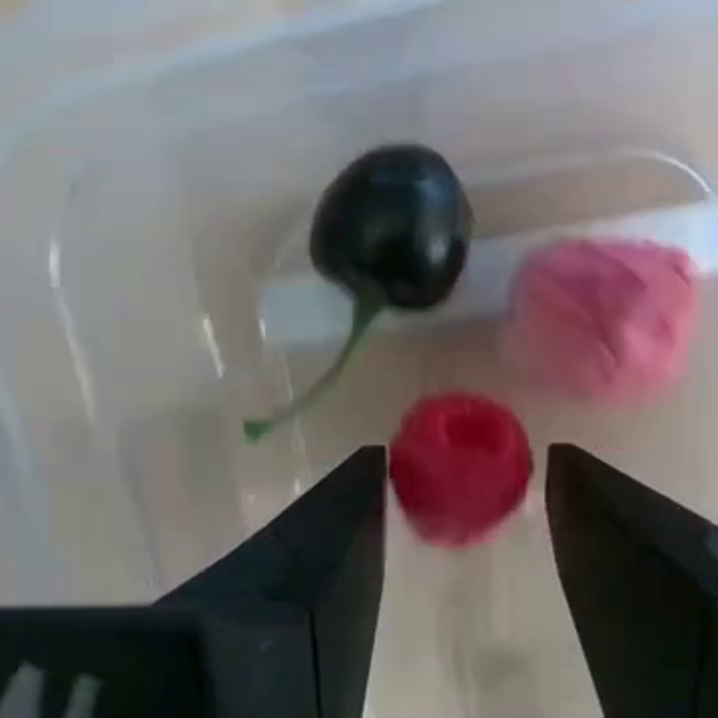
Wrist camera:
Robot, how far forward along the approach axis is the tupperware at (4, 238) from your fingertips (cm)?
1.4 cm
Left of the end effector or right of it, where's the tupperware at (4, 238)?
left
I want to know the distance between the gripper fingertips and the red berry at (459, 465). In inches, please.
0.4 in
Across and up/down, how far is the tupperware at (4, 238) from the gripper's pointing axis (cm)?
7.9 cm left, 3.7 cm up
